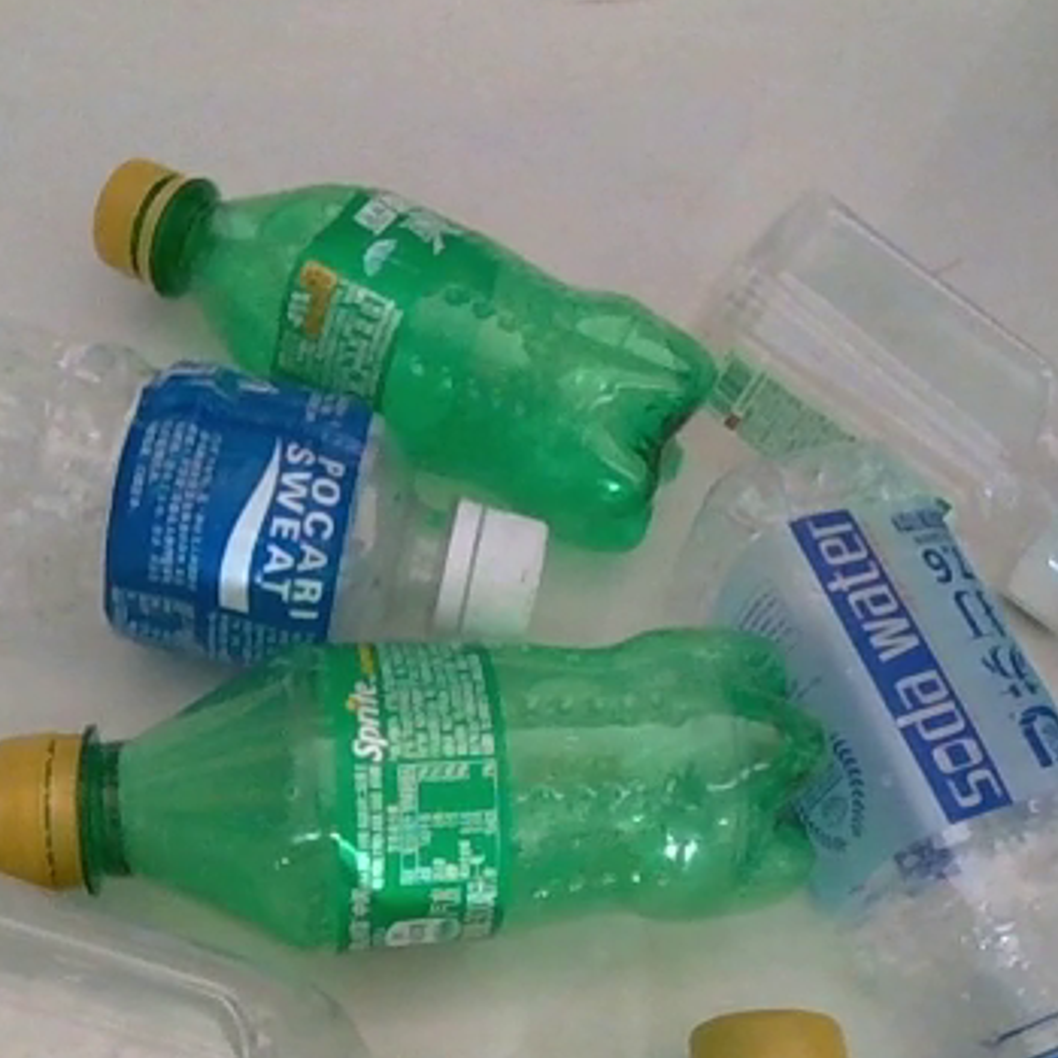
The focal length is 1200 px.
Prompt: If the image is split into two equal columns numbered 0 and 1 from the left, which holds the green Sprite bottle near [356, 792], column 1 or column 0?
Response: Column 0.

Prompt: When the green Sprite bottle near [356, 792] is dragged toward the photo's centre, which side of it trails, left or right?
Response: Left.

